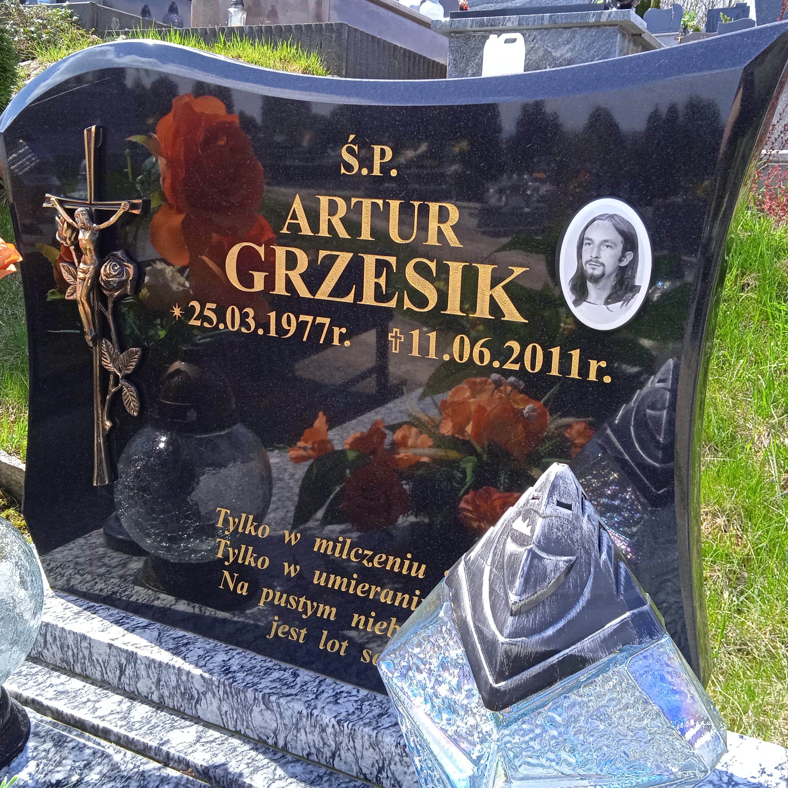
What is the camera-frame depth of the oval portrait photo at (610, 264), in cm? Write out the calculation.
Edge pixels: (605, 197), (605, 330)
Actual size across the view ≈ 11.4 cm
Size in the image = 330 − 197 = 133 px
Focal length ≈ 900 px
Depth = focal length × actual size ÷ size in the image = 900 × 11.4 ÷ 133 = 77.1 cm
